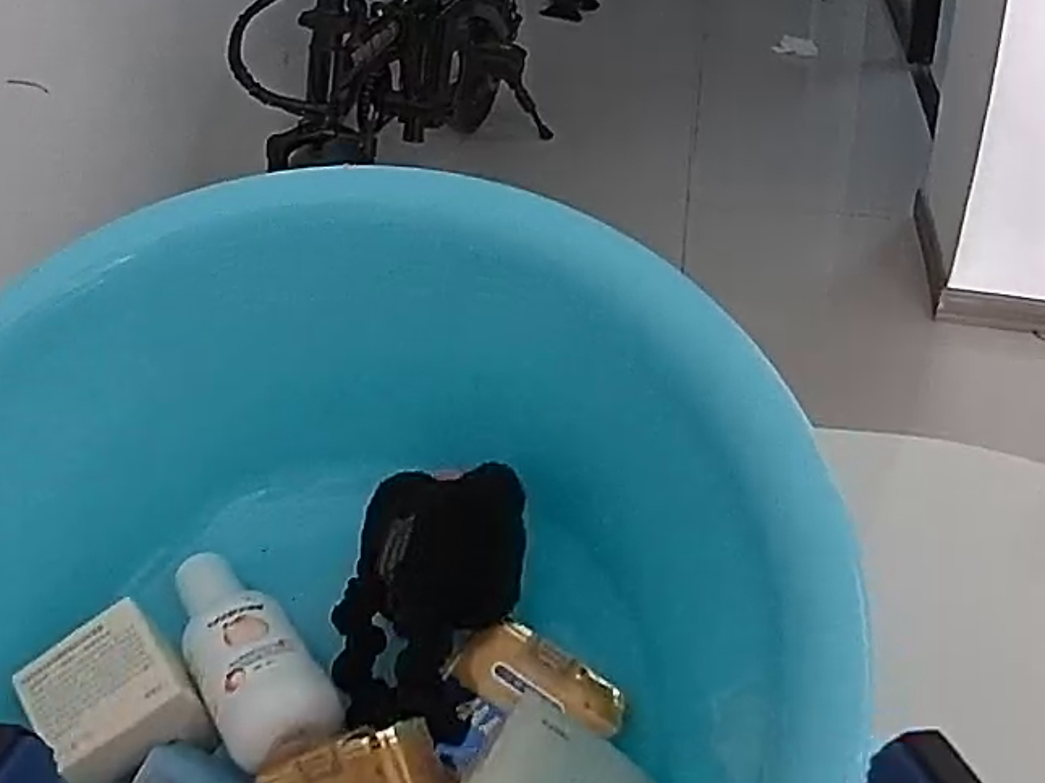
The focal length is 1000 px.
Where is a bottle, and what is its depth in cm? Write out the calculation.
Location: (258, 678)
Edges: (194, 677), (294, 631)
Size in the image = √((294 - 194)² + (677 - 631)²) = 110 px
Actual size ≈ 3.5 cm
Depth = focal length · actual size / size in the image = 1000 · 3.5 / 110 = 31.8 cm
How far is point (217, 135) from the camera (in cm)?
166.6
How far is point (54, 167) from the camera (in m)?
1.233
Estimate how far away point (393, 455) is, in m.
0.349
